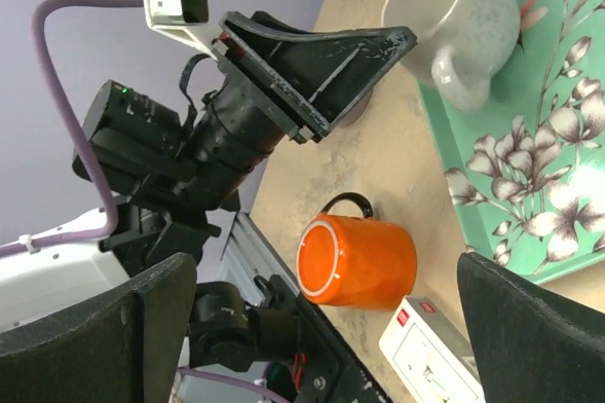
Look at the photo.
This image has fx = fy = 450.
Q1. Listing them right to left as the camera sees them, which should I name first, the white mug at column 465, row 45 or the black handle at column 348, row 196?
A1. The white mug

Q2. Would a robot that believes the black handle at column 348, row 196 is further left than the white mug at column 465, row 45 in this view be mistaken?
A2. No

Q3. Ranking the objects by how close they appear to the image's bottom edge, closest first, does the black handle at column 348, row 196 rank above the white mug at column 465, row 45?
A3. Yes

